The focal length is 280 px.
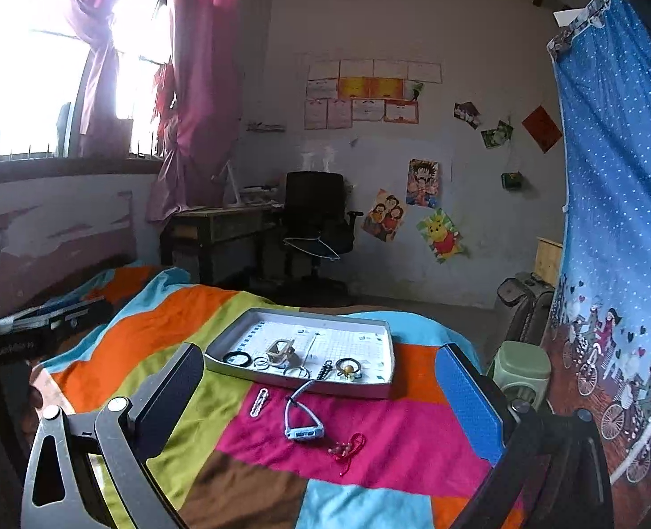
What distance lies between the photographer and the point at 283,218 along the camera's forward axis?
202.2cm

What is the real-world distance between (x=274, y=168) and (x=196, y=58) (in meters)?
1.225

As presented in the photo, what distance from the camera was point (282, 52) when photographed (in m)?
2.029

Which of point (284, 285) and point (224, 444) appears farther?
point (284, 285)

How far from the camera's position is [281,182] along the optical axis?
7.626 feet

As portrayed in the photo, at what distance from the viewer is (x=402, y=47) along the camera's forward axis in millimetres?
1773

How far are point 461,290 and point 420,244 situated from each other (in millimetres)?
526

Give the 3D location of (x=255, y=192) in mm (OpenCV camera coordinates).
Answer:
(-524, -543, 1963)

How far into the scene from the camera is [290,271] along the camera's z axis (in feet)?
8.058

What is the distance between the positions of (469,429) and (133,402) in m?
0.114

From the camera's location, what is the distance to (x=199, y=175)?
156.0 centimetres

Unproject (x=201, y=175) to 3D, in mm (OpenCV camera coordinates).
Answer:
(-790, -578, 1574)

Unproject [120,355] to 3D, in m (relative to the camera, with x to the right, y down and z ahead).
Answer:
(-0.420, 0.188, 0.428)

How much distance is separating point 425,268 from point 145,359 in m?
2.098

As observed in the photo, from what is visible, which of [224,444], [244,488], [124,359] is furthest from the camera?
[124,359]

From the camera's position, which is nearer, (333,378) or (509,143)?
(333,378)

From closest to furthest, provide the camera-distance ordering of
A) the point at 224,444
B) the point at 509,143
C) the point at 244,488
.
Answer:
1. the point at 244,488
2. the point at 224,444
3. the point at 509,143

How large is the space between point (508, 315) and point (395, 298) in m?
1.238

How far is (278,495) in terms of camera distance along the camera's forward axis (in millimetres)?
245

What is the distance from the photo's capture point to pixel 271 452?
1.057ft

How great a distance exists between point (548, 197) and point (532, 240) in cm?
41.9

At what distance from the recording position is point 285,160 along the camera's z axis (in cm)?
226.8

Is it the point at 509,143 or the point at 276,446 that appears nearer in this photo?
the point at 276,446
